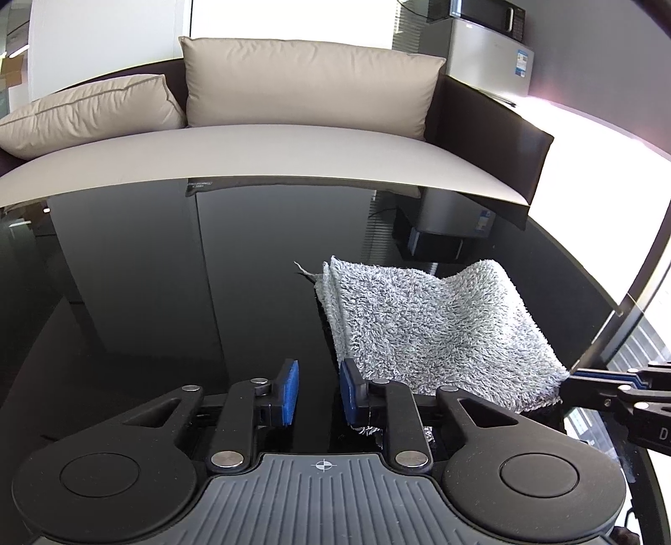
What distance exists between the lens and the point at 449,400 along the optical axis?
0.089 meters

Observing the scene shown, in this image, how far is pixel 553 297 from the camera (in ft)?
0.875

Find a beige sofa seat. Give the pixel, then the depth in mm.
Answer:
(251, 155), 631 mm

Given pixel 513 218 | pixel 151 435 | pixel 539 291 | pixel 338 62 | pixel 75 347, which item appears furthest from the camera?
pixel 338 62

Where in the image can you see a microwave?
[484,14]

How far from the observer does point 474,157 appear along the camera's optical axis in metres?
0.928

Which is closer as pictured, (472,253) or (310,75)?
(472,253)

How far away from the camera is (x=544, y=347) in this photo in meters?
0.176

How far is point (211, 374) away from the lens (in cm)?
17.8

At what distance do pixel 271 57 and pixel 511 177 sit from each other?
0.887m

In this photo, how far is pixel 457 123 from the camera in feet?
3.268

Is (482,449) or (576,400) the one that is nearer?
(482,449)

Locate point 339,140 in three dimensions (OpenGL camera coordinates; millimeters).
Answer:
(49, 430, -810)

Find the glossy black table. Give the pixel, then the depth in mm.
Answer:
(167, 293), 231 mm

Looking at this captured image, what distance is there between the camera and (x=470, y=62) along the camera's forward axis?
1.037 meters

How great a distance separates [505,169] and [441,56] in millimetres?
791

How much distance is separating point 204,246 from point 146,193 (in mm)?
203

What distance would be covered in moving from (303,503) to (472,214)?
44.4 centimetres

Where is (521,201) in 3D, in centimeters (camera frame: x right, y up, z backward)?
(52.2, 24.1, -68.0)

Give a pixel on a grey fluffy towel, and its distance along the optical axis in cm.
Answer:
[428,327], 19.5 cm

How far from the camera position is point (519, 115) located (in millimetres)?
683
